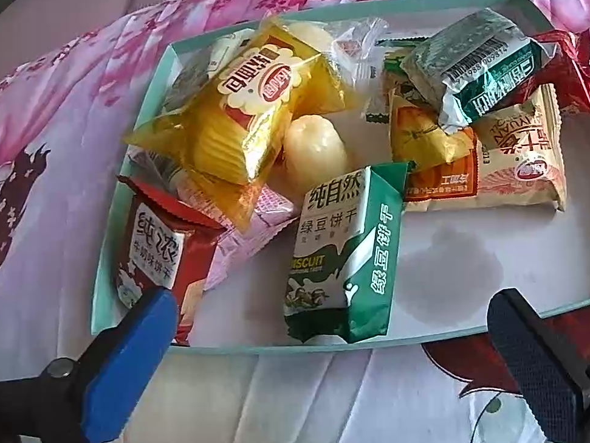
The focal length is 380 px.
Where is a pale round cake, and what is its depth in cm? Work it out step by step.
Location: (314, 142)
Edges: (284, 165), (339, 136)
Span in pixels = √((339 − 284)² + (165 − 136)²) = 62 px
Actual span ≈ 3.1 cm
Distance from the camera = focal length × actual span / span in pixels = 380 × 3.1 / 62 = 19.0 cm
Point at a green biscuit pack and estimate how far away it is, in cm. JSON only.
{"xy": [344, 255], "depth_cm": 14.3}
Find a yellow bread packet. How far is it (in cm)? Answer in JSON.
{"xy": [241, 109], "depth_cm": 14.8}
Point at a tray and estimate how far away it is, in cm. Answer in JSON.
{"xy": [587, 216], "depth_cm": 16.6}
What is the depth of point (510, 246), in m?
0.169
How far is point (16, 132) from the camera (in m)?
0.309
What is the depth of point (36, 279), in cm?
20.6
